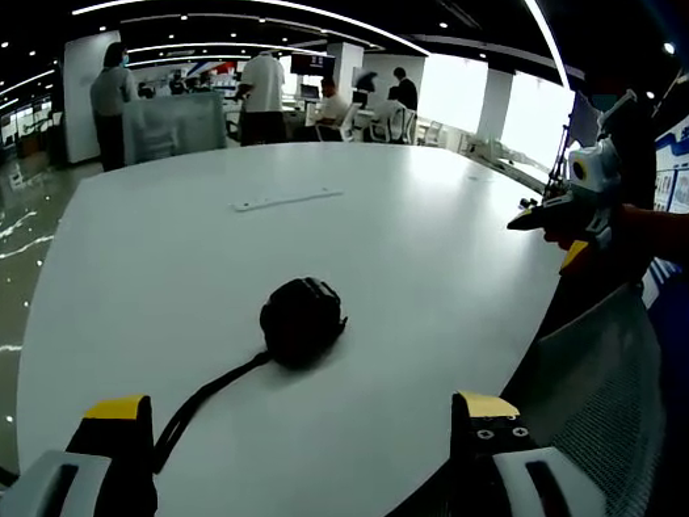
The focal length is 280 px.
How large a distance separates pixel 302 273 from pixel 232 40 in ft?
23.750

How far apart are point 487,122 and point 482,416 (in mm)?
6006

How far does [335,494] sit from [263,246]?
396 millimetres

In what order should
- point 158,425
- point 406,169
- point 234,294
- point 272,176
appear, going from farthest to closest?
point 406,169 > point 272,176 > point 234,294 > point 158,425

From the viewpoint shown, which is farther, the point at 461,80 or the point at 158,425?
the point at 461,80

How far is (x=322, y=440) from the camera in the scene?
0.226m

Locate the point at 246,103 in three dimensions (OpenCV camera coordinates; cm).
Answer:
(-104.8, -173.7, 262.8)

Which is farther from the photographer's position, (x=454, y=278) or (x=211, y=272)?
(x=454, y=278)

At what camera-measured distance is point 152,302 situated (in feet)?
1.046

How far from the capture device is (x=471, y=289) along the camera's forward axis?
1.549ft

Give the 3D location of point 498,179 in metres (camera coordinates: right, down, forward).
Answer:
(0.922, -0.467, 1.443)

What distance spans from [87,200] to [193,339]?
644 millimetres

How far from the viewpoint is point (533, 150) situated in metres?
4.060

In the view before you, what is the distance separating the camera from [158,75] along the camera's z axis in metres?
4.267

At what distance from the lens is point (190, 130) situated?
0.951 m

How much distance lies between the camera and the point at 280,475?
0.189m

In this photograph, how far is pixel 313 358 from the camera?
306 millimetres
